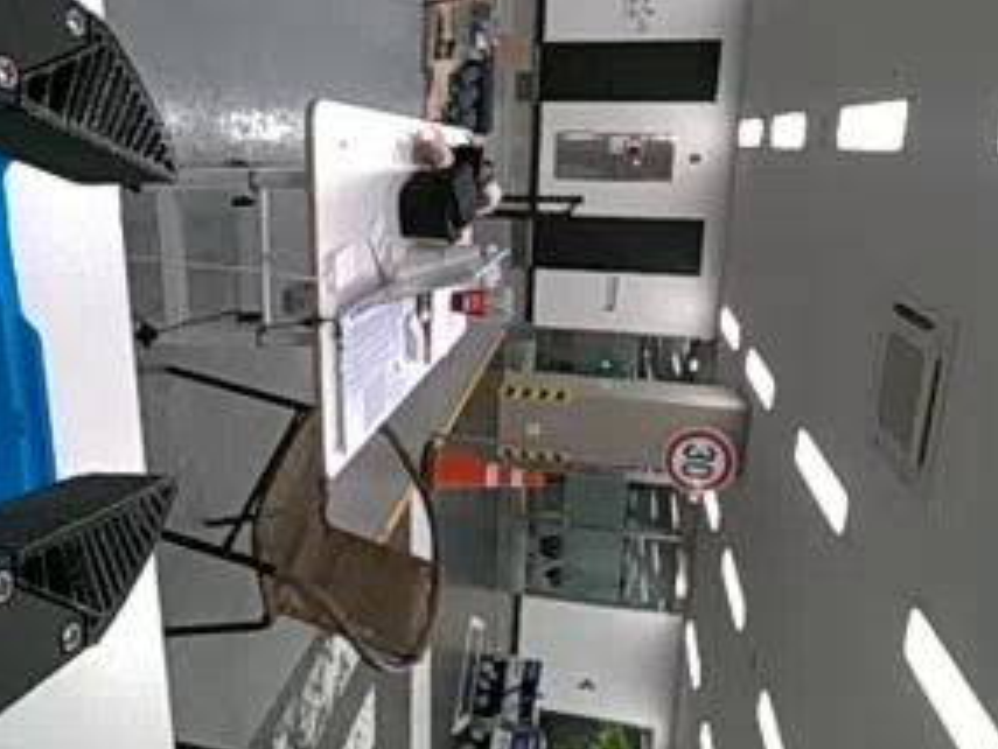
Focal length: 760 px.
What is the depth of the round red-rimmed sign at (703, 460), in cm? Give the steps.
Real size ≈ 45.1 cm
Edges: (667, 460), (737, 460)
Apparent size = 737 − 667 = 70 px
Depth = focal length × real size ÷ apparent size = 760 × 45.1 ÷ 70 = 489.7 cm
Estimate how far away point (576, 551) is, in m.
9.91
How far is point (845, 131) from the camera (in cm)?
532.5
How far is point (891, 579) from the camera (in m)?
4.11
